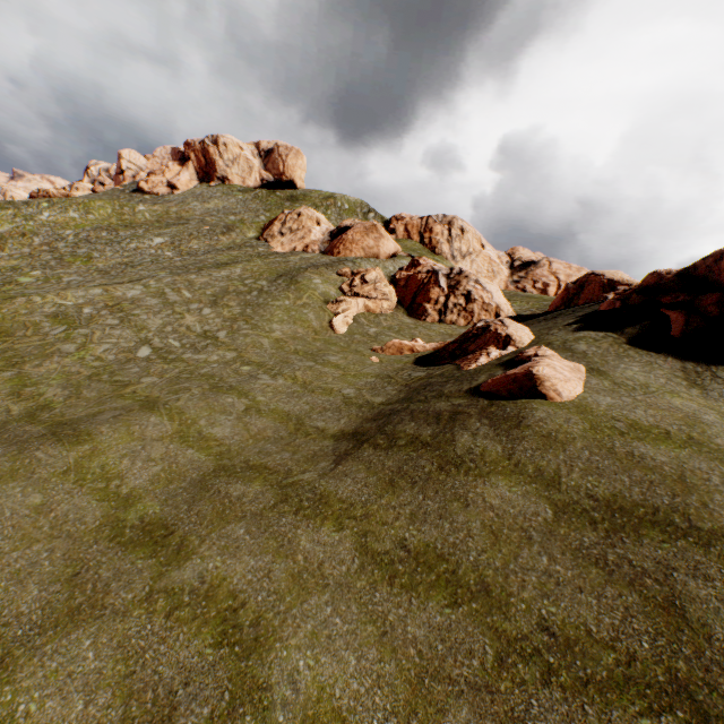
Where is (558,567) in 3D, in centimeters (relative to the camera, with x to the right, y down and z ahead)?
(405, 424, 748)

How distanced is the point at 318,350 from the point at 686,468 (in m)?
19.0

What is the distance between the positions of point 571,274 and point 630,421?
58.7 meters

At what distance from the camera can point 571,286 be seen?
1163 inches

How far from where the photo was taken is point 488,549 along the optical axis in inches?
315

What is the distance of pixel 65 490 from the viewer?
407 inches

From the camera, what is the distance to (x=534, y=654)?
20.4 ft

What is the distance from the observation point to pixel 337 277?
35.6m

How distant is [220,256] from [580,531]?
148 feet

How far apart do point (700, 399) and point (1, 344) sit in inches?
1295

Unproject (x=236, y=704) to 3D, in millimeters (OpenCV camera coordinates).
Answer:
(-1983, 5428, 5742)

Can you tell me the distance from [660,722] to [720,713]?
85 centimetres

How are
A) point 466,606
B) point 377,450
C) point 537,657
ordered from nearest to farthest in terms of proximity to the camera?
point 537,657 → point 466,606 → point 377,450

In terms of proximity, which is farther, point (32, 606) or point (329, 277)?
point (329, 277)

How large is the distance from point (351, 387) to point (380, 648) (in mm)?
12509

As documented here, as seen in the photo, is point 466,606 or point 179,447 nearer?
point 466,606

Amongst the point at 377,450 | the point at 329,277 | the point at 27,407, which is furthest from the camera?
the point at 329,277

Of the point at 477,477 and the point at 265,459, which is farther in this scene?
the point at 265,459

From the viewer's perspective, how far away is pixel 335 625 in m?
6.93

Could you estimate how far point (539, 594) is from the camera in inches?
279

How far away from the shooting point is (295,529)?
8.92 meters

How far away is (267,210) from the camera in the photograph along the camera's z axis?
219ft

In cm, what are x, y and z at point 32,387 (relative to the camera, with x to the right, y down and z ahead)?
(-1561, 121, 1714)
